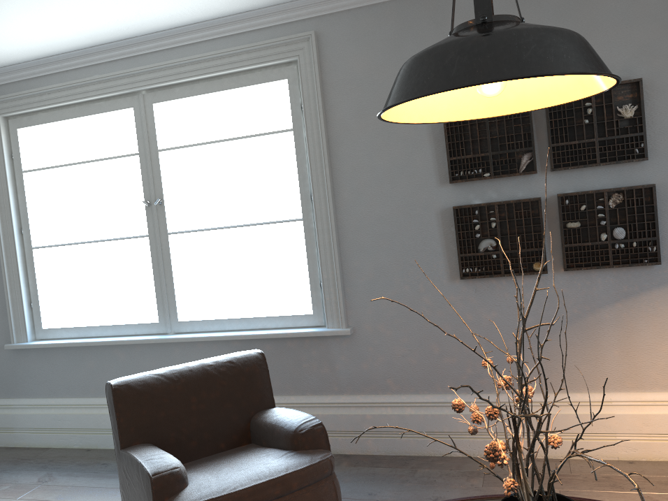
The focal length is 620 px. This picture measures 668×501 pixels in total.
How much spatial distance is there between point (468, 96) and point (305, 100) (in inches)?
90.2

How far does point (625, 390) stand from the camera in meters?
3.34

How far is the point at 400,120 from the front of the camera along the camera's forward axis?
1497mm

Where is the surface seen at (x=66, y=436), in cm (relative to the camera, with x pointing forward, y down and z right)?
(445, 134, -193)

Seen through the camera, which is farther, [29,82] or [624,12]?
[29,82]

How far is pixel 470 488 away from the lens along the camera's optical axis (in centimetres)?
318

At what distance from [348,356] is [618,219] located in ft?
5.58

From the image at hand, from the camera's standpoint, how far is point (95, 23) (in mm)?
3632

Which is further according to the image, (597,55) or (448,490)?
(448,490)

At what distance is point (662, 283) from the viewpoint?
10.6 feet

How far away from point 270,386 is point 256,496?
2.82 ft

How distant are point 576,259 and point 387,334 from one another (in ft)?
3.75

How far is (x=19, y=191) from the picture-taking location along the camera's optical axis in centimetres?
449

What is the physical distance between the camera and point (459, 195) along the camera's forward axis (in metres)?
3.52

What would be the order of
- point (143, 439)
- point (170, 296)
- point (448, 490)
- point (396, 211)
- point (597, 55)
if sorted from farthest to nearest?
point (170, 296) → point (396, 211) → point (448, 490) → point (143, 439) → point (597, 55)

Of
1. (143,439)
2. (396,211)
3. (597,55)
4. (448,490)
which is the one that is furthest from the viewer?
(396,211)

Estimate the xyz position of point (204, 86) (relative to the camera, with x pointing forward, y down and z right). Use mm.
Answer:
(3977, -1055, -836)

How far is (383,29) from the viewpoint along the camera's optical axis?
3563mm

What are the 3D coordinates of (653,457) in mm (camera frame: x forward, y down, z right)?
(3289, 1087, 1681)

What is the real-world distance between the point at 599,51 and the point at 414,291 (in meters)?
1.62

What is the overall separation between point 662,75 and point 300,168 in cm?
203

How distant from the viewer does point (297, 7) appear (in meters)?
3.66
